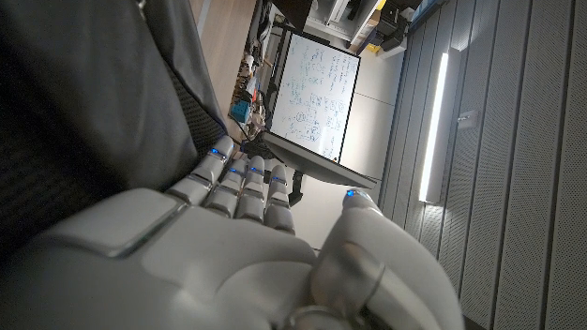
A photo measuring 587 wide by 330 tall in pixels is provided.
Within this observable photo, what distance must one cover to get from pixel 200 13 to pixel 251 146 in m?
1.447

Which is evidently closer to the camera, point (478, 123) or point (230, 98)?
point (230, 98)

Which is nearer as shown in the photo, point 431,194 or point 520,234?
point 520,234

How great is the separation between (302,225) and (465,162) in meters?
1.538

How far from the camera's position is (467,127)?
64.14 inches

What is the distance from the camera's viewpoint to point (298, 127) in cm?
214.8

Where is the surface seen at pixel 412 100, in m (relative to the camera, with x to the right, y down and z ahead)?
(1.350, -0.674, 2.393)

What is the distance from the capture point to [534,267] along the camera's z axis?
1.065 metres

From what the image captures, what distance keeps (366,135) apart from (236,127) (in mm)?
2018

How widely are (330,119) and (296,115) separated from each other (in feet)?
1.185

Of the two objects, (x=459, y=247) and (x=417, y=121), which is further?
(x=417, y=121)

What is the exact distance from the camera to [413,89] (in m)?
2.433

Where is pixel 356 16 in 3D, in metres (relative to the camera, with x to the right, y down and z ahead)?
(0.706, -1.532, 2.355)

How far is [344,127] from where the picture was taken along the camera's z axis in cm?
221.9

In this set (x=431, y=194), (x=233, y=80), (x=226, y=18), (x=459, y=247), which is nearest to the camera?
(x=226, y=18)

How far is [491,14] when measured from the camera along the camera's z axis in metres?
1.706

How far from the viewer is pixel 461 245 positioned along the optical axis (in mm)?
1441

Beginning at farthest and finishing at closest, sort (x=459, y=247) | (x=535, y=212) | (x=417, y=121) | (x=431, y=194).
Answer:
(x=417, y=121) → (x=431, y=194) → (x=459, y=247) → (x=535, y=212)

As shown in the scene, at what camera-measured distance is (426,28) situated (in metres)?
2.499

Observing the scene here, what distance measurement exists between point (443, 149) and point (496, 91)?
1.580ft

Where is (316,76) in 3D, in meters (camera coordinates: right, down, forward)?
(0.246, -0.878, 2.249)

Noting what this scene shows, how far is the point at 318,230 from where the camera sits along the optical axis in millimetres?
2326

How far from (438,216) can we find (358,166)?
38.09 inches
